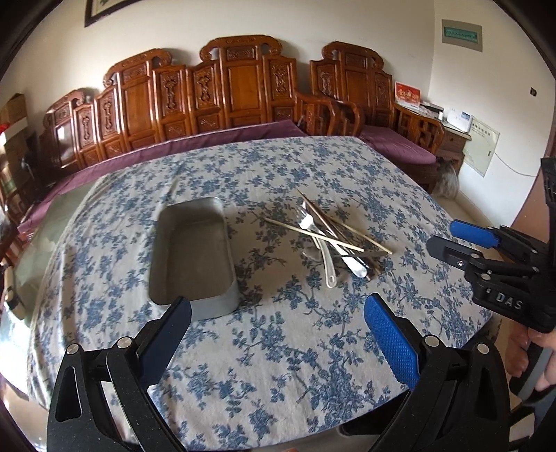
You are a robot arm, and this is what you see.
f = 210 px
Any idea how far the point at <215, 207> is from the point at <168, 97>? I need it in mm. It's about 1177 mm.
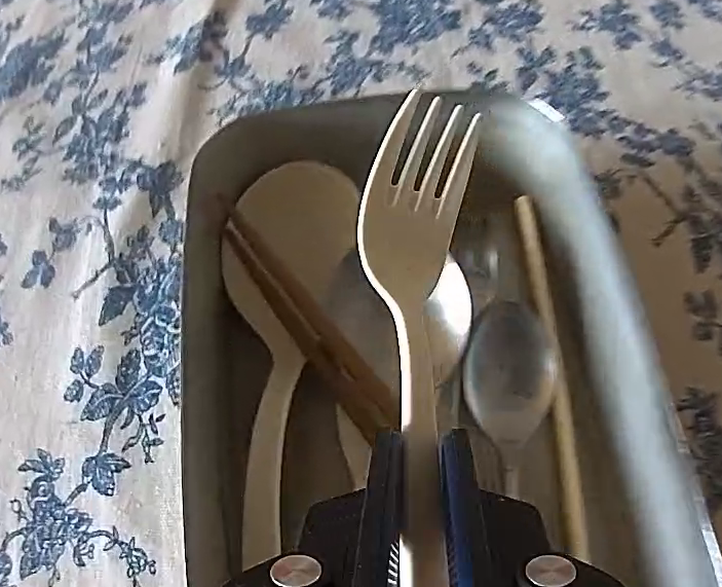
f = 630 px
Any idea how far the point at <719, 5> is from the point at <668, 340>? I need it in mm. It's about 259 mm.
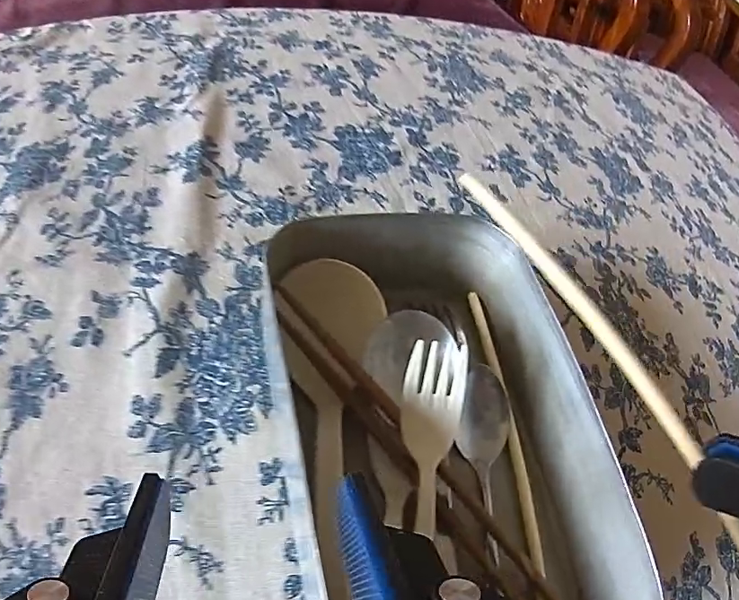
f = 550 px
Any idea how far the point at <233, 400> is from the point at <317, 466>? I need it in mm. It's about 58 mm.
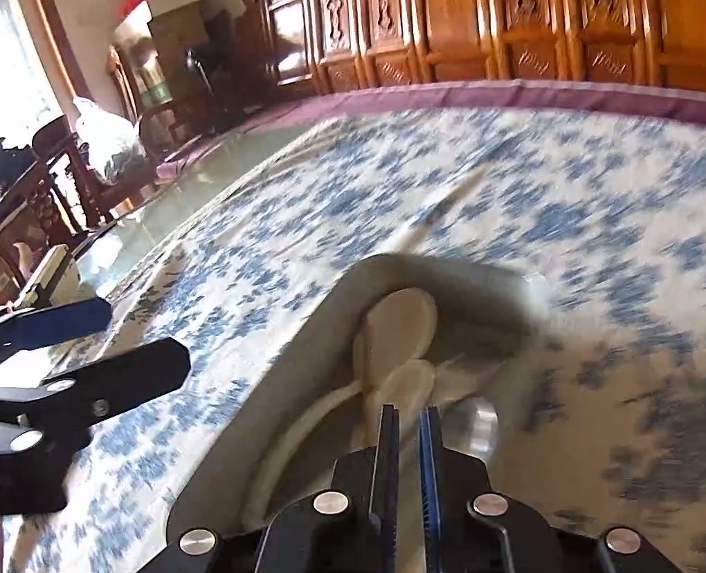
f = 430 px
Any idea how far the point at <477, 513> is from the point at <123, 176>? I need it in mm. It's about 1893 mm.
